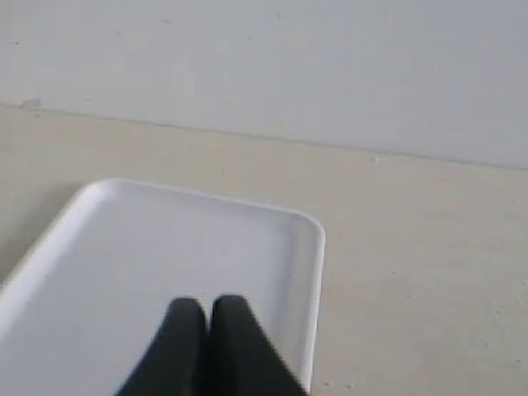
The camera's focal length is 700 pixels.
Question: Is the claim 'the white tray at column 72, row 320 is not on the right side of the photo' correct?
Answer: yes

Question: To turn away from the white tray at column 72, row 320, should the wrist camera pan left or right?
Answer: right

